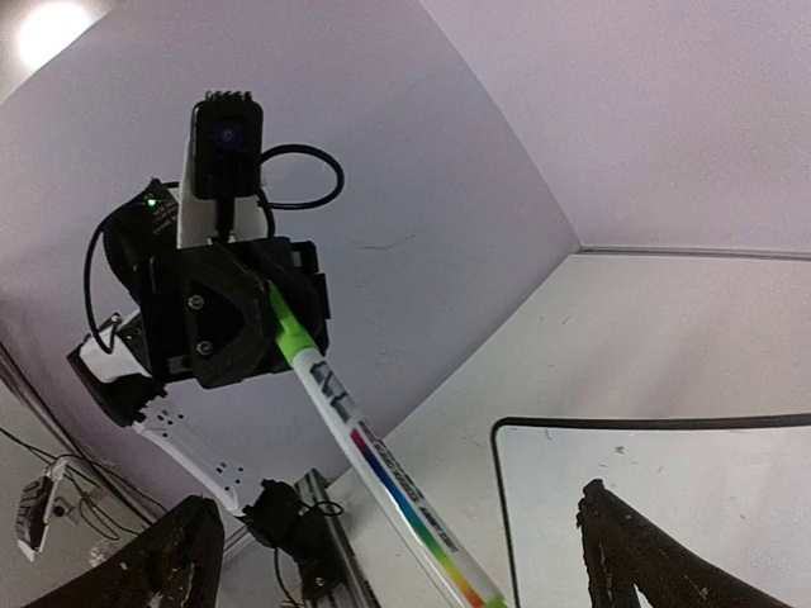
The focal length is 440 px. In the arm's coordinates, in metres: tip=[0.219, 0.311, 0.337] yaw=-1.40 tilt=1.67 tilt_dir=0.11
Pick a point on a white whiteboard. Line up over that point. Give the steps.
White whiteboard: at (727, 493)
Where the gripper would land: below the picture
Error right in the picture ≈ 0.104 m
Error up in the picture ≈ 0.063 m
Picture right, in the arm's axes = (cos(yaw), sin(yaw)) = (cos(-1.40), sin(-1.40)) = (0.170, -0.985)
Picture up, in the arm's axes = (-sin(yaw), cos(yaw)) = (0.985, 0.170)
Move = error right * picture right + error up * picture up = 0.104 * (0.170, -0.985) + 0.063 * (0.985, 0.170) = (0.080, -0.092) m
New position = tip + move = (0.219, 0.311) + (0.080, -0.092) = (0.299, 0.219) m
Distance to move = sqrt(0.080^2 + (-0.092)^2) = 0.122 m
Lined up before moving (within 0.02 m)? 0.122 >= 0.02, so no
